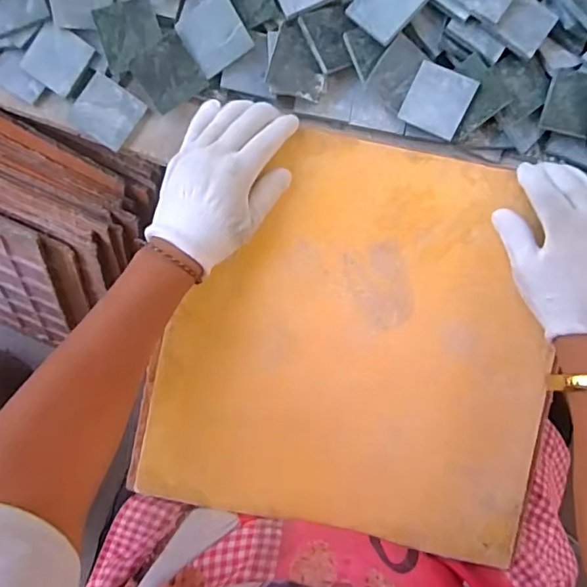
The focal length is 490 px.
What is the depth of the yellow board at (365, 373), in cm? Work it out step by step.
Endpoints: (165, 328), (543, 406)
True span ≈ 32.4 cm
Span in the image = sqrt((543 - 165)^2 + (406 - 328)^2) = 386 px
Distance from the camera = focal length * true span / span in the image = 490 * 32.4 / 386 = 41.1 cm
